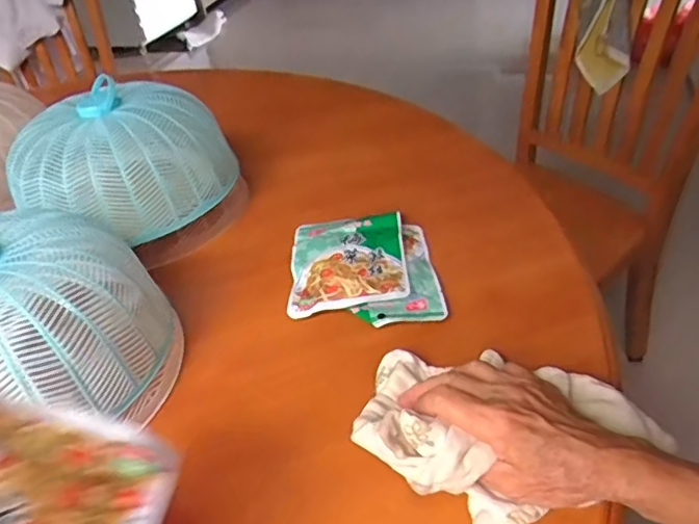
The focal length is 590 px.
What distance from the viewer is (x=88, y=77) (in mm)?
1771

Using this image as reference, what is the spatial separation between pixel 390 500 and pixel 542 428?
0.111m

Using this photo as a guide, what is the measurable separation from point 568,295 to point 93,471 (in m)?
0.396

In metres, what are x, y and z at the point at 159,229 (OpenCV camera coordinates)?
(-0.191, -0.033, 0.597)

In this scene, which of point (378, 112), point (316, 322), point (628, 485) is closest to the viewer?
point (628, 485)

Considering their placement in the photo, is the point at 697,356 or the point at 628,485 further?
the point at 697,356

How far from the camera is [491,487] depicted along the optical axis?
376 millimetres

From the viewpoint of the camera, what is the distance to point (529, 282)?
0.540m

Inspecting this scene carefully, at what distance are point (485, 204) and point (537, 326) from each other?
16.4 cm

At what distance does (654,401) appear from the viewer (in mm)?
1390

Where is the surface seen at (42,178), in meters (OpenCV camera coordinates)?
(-0.296, -0.081, 0.571)

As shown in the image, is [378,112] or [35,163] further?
[378,112]

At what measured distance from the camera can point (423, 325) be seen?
1.651 ft

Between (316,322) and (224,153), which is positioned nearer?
(316,322)

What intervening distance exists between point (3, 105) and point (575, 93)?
1023 mm

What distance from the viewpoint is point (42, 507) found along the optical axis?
25.4 cm

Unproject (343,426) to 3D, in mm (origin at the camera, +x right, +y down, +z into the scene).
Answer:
(-4, 122, 438)

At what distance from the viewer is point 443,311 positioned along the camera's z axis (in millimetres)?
509

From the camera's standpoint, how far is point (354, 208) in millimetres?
690

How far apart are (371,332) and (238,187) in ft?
0.880

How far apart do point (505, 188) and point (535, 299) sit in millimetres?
152

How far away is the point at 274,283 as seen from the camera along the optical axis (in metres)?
0.576

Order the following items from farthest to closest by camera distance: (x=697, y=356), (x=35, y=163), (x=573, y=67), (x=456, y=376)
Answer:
(x=697, y=356)
(x=573, y=67)
(x=35, y=163)
(x=456, y=376)
